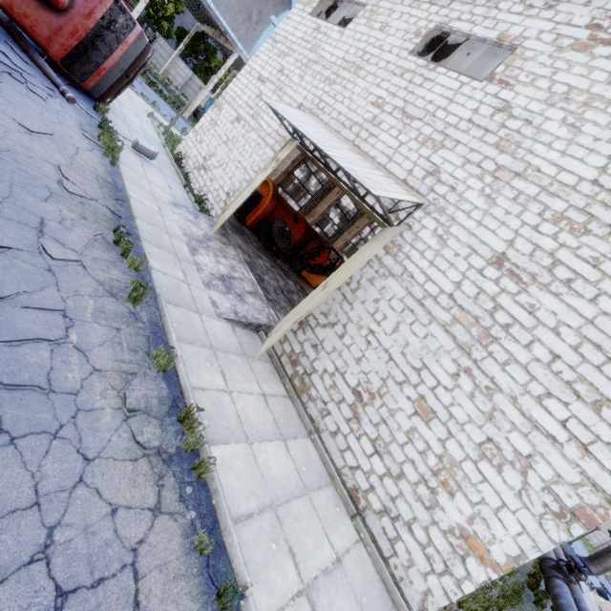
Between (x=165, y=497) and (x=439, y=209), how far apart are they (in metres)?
7.51

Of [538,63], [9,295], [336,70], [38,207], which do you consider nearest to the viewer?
[9,295]

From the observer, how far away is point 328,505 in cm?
554

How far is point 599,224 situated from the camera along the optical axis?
5.56 metres

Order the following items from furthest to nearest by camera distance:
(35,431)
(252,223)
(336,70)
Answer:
(252,223) → (336,70) → (35,431)

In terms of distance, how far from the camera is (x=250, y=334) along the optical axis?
7.93m

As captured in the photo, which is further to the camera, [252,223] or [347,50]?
[252,223]

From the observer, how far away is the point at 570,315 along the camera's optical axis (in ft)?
17.7

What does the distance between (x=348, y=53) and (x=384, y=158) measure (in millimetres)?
5133

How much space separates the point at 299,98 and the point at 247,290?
25.2ft

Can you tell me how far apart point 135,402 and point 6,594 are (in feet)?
6.37

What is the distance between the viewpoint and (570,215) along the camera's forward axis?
5836 mm

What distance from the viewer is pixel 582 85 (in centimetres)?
641

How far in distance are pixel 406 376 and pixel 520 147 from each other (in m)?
5.60

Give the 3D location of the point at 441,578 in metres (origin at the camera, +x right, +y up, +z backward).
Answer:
(2.33, -4.67, -5.23)

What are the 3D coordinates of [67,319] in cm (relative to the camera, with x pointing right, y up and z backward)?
(-313, -18, -401)

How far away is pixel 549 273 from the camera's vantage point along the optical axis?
5.73 meters

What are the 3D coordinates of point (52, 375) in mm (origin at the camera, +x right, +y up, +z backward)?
(-2792, -773, -3365)

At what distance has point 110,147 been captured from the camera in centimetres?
894

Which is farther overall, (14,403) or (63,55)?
(63,55)

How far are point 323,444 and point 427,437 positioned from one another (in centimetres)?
226

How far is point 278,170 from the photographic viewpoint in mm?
17938

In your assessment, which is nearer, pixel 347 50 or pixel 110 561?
pixel 110 561
